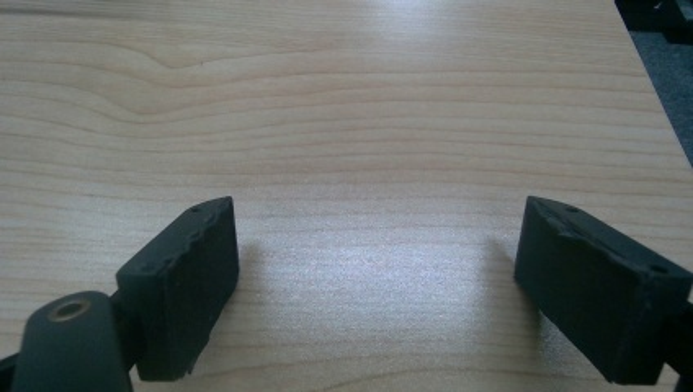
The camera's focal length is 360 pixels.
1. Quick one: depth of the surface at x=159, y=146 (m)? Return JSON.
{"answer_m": 0.128}
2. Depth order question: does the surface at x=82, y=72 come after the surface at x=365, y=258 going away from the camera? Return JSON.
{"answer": true}
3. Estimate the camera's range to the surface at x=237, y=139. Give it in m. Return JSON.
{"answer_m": 0.130}
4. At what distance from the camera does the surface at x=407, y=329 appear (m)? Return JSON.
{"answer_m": 0.100}
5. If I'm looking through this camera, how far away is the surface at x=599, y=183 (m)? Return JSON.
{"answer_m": 0.123}
